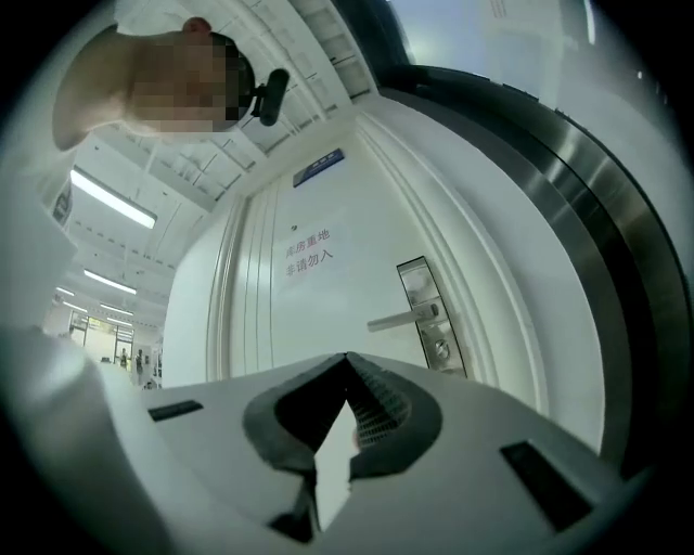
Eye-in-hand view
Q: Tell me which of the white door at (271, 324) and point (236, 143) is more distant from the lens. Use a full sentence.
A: Of the white door at (271, 324) and point (236, 143), the camera is farther from point (236, 143).
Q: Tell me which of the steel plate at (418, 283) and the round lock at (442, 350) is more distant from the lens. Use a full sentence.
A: Of the steel plate at (418, 283) and the round lock at (442, 350), the camera is farther from the steel plate.
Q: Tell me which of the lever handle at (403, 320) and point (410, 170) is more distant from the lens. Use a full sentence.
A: Of the lever handle at (403, 320) and point (410, 170), the camera is farther from point (410, 170).
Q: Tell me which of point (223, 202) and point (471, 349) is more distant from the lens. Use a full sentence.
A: Of point (223, 202) and point (471, 349), the camera is farther from point (223, 202).
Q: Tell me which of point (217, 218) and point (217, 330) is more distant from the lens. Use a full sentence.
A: Of point (217, 218) and point (217, 330), the camera is farther from point (217, 218).
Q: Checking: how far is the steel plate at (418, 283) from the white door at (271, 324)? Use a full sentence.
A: The steel plate at (418, 283) and the white door at (271, 324) sit about 475 mm from each other.
